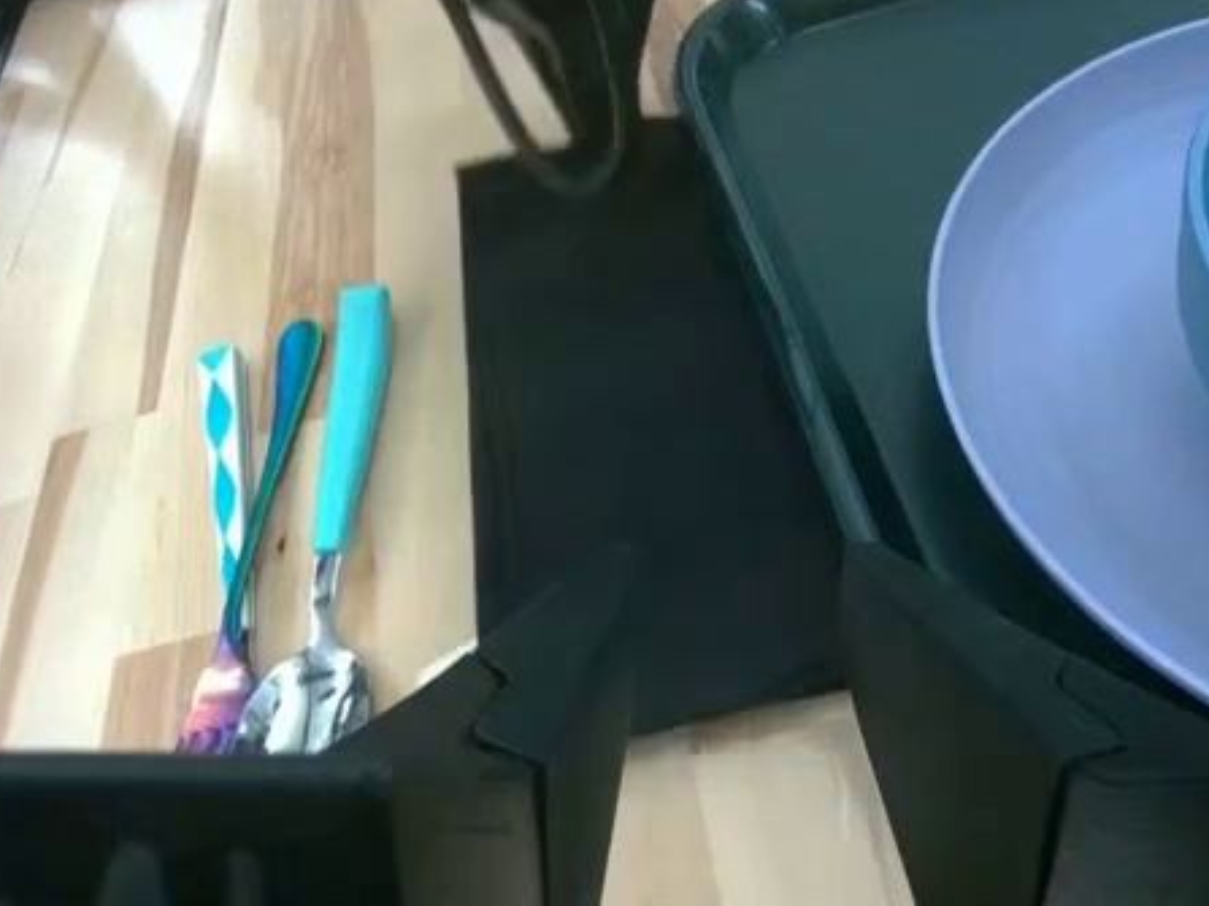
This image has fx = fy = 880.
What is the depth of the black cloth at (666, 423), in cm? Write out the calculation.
Physical size ≈ 10.7 cm
Opposite edges: (475, 467), (789, 395)
Size in pixels = √((789 - 475)² + (467 - 395)²) = 322 px
Depth = focal length · physical size / size in pixels = 880 · 10.7 / 322 = 29.2 cm
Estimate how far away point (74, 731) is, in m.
0.27
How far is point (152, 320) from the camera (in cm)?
37.0
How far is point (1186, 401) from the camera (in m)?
0.26
